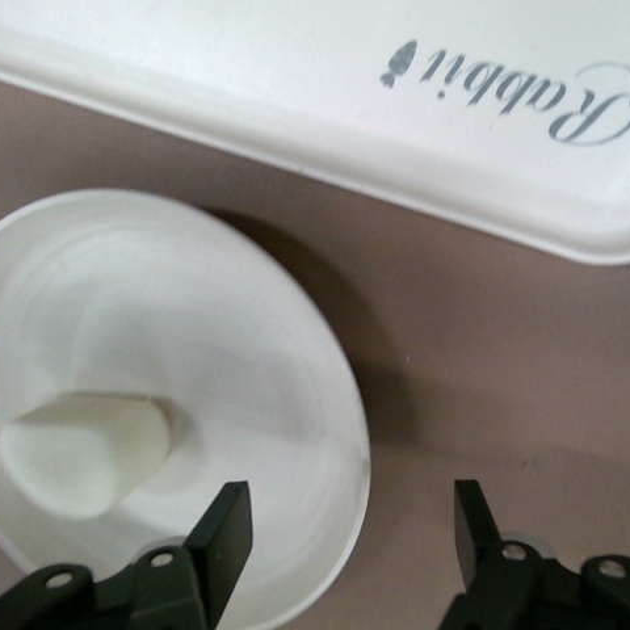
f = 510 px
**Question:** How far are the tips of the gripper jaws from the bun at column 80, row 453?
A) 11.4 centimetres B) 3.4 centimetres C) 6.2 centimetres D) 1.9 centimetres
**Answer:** A)

